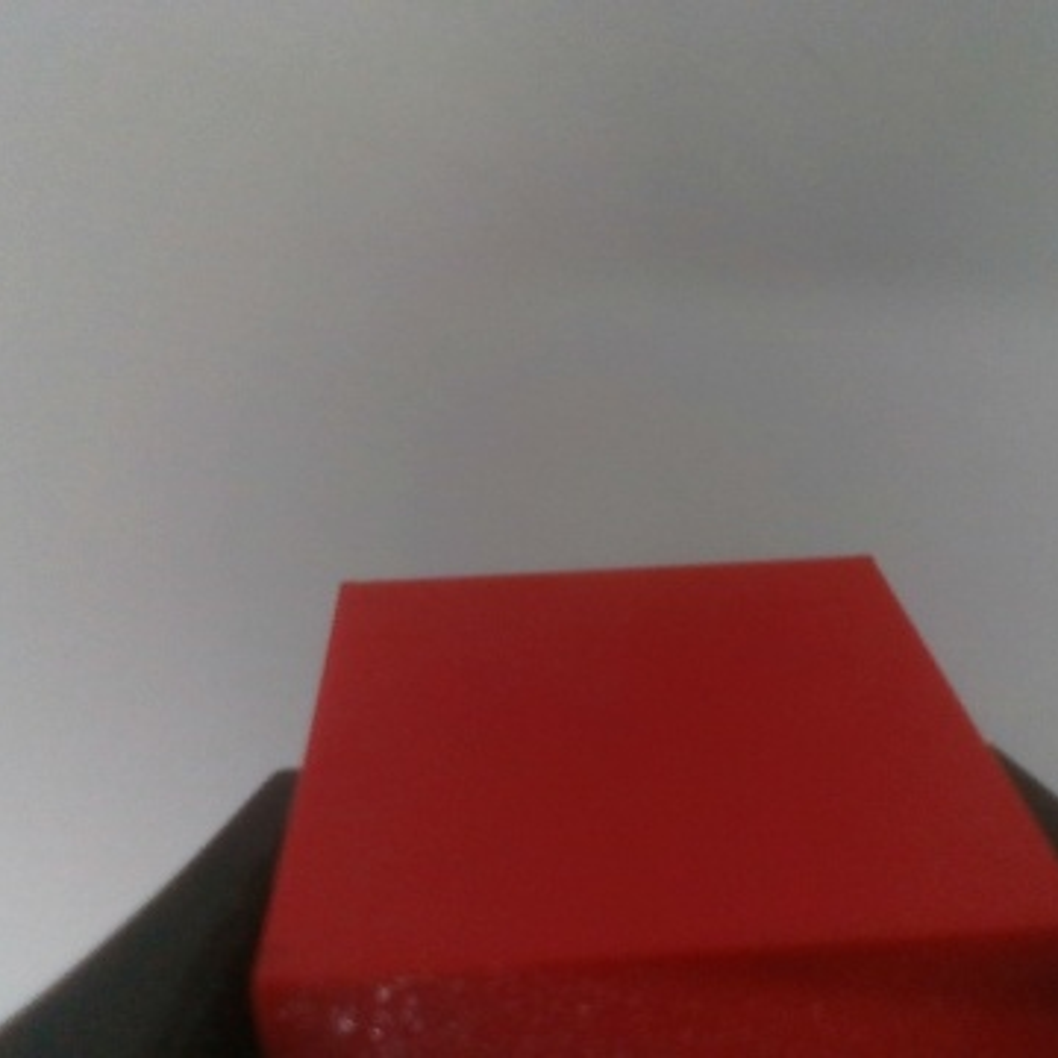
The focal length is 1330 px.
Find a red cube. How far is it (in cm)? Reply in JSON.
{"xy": [668, 839], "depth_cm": 8.5}
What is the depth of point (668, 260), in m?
0.187
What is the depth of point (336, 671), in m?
0.106
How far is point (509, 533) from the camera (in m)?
0.198
